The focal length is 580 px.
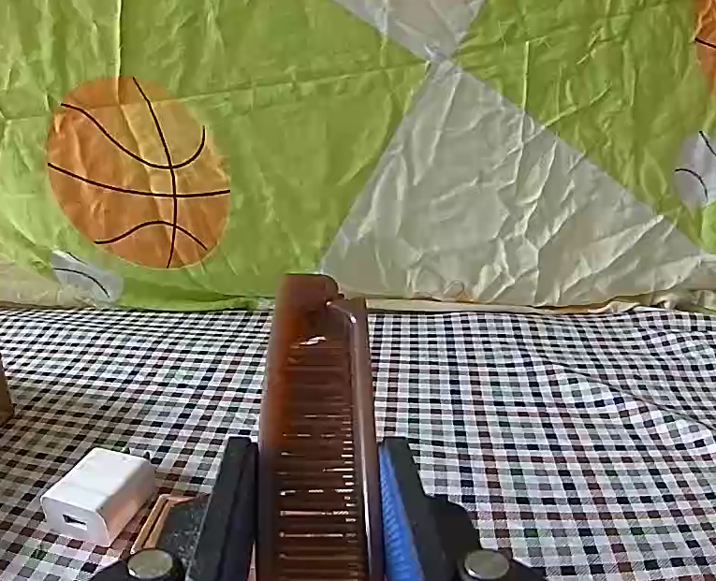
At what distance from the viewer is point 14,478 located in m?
0.26

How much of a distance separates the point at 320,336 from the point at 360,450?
31 mm

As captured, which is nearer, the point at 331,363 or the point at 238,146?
the point at 331,363

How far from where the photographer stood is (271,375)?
126 millimetres

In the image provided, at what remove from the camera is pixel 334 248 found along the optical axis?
1.491 ft

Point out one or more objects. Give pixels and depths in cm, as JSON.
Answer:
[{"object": "white charger", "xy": [99, 493], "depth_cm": 22.6}, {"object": "brown comb", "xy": [320, 457], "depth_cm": 11.3}, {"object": "checked tablecloth", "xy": [632, 457], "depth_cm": 29.1}]

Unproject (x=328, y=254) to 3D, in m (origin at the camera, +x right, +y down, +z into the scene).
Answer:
(-0.023, -0.029, 0.455)

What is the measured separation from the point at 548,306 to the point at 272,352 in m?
0.40

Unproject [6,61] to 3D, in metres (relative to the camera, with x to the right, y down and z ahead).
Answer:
(-0.284, -0.192, 0.381)

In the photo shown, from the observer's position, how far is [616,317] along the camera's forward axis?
1.528ft

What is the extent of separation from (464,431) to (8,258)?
423 millimetres

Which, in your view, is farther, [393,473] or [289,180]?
[289,180]

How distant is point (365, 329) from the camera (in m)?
0.14

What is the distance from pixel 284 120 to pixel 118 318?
0.740 ft

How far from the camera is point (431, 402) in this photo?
35.4 cm

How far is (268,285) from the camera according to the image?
0.47m

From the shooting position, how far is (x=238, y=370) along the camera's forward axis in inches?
15.37

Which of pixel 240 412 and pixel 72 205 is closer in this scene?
pixel 240 412
